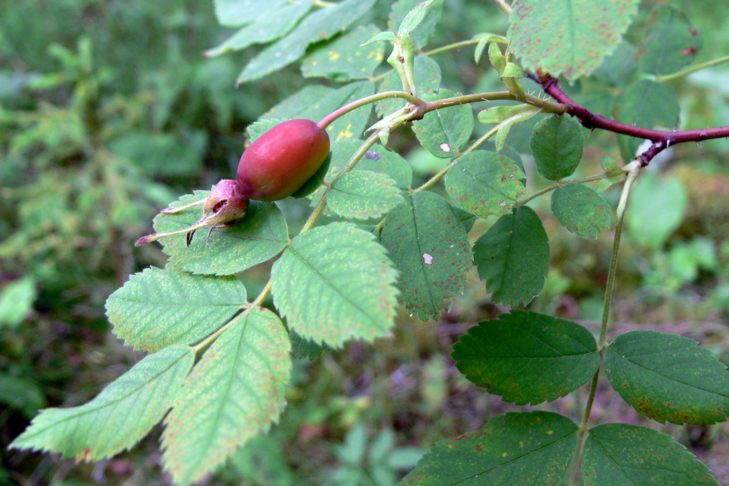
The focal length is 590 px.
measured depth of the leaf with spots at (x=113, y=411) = 3.7 inches
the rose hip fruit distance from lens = 3.9 inches
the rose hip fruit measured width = 0.4 inches
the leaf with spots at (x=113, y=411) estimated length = 1.2 inches
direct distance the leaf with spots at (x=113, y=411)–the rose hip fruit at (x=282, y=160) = 1.9 inches
